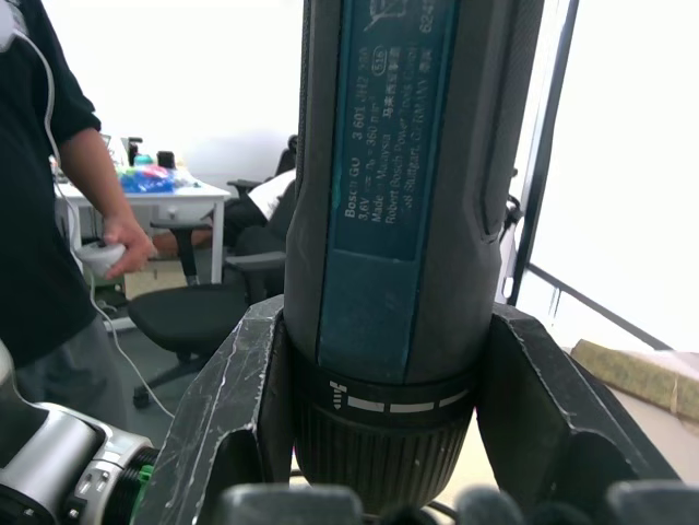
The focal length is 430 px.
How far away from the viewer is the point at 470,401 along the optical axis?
79 mm

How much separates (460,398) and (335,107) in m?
0.052

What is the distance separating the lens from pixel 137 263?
72.6 centimetres

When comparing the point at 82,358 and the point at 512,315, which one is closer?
the point at 512,315

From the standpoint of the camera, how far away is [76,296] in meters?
0.723

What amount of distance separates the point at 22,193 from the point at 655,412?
3.045 feet

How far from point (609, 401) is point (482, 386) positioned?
0.025 meters

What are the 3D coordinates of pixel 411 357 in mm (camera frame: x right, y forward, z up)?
(10, 67, -15)

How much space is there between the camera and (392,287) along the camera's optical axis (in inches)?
2.52

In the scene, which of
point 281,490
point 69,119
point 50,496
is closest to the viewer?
point 281,490

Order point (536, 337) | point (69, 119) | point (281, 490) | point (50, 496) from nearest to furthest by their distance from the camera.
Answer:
1. point (281, 490)
2. point (536, 337)
3. point (50, 496)
4. point (69, 119)

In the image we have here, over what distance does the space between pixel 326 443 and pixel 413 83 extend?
0.202ft

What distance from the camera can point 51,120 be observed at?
701mm

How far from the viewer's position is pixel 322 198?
0.210ft

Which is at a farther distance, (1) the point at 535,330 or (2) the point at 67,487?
(2) the point at 67,487

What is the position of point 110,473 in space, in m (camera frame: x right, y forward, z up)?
(-0.141, 0.251, -0.125)

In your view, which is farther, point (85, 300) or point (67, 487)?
point (85, 300)

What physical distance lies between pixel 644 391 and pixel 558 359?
26.13 inches

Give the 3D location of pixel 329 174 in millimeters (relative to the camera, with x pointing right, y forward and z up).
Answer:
(-3, 63, 12)

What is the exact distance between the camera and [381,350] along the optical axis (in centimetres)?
6.7

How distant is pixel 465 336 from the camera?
0.070 meters

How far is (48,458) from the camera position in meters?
0.248
